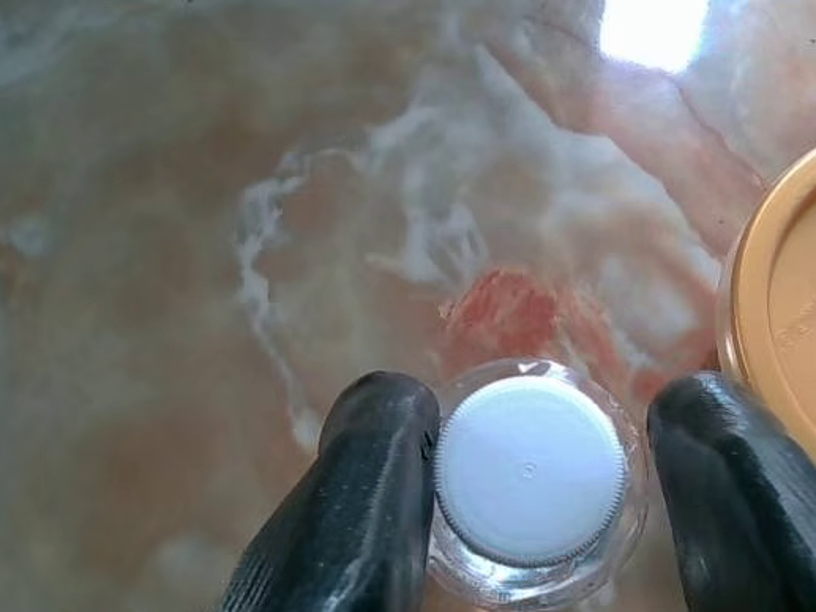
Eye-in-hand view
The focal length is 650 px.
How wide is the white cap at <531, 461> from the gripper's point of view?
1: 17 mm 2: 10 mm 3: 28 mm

3

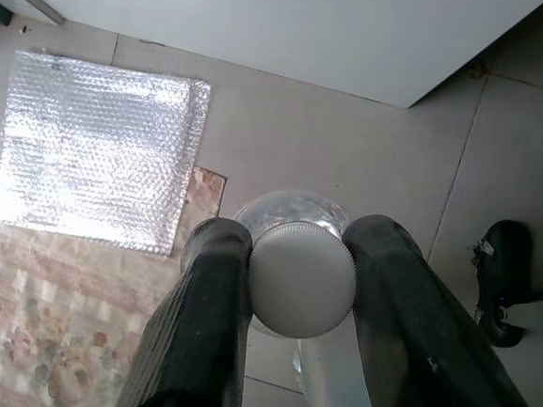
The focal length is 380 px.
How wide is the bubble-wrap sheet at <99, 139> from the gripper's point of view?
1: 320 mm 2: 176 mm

1

